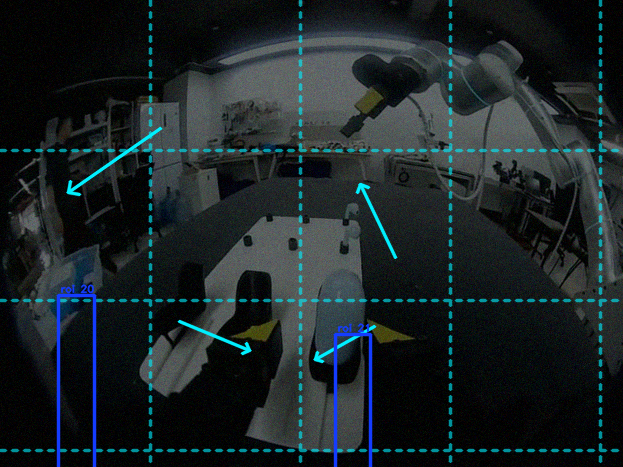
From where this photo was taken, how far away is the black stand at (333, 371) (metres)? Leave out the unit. 0.1
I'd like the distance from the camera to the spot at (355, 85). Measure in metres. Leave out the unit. 2.3
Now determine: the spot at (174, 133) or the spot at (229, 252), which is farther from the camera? spot at (174, 133)
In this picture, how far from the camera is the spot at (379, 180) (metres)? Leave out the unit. 2.9
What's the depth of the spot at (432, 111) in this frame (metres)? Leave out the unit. 2.2
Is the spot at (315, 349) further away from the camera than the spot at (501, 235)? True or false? false
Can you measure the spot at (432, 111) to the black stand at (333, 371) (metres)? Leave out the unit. 3.3
